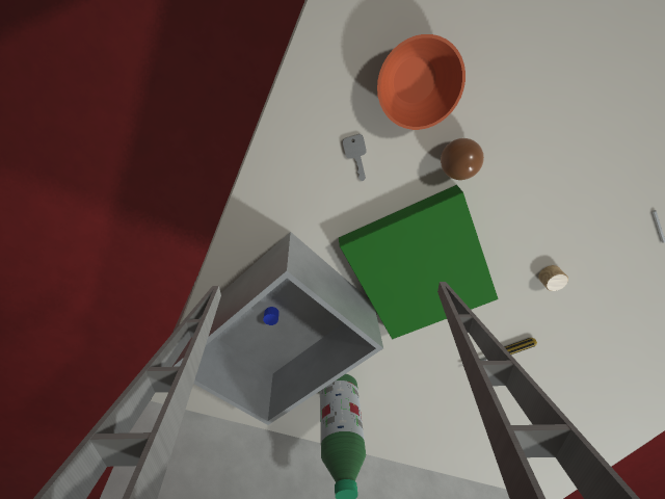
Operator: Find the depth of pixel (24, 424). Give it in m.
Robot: 1.77 metres
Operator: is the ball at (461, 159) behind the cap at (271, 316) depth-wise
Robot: no
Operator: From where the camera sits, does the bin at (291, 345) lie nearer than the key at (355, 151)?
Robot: no
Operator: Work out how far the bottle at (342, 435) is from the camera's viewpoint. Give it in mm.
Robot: 534 millimetres
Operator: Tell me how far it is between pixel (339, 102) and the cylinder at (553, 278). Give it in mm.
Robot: 368 millimetres
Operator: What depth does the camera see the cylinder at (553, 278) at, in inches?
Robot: 20 inches
